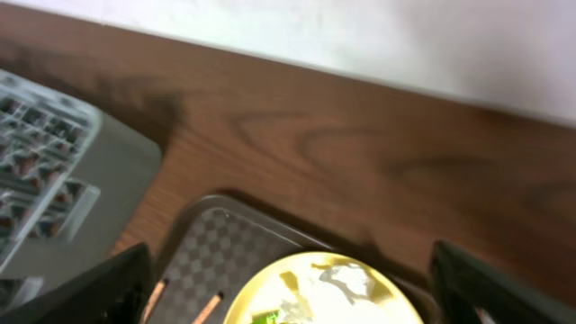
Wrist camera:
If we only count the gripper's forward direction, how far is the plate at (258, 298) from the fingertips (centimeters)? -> 13.1 centimeters
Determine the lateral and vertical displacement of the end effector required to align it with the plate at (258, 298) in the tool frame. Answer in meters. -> left 0.027 meters, down 0.170 meters
